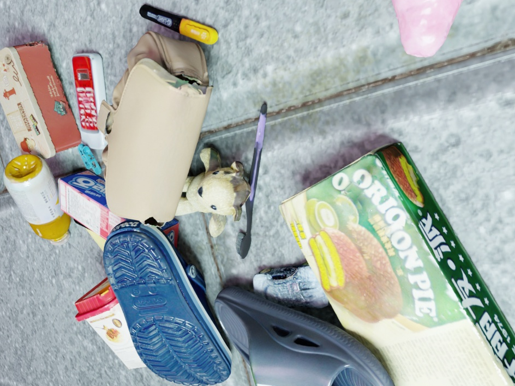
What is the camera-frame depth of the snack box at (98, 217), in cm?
71.6
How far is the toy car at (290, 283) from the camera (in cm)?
55.1
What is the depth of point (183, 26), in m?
0.57
